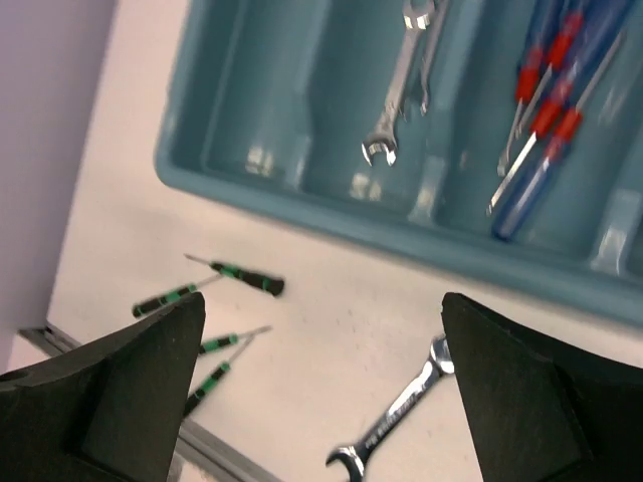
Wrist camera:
(1) The small wrench at (354, 456) remains still. In the picture, must the silver wrench at (436, 25) travel down or up to get to it?
Solution: down
(2) How should the gripper move sideways to get away from the small wrench at (354, 456): to the left or to the right?
Solution: left
(3) To be horizontally centred in the wrist-camera photo, does the silver wrench at (436, 25) need to move right or left?
Solution: left
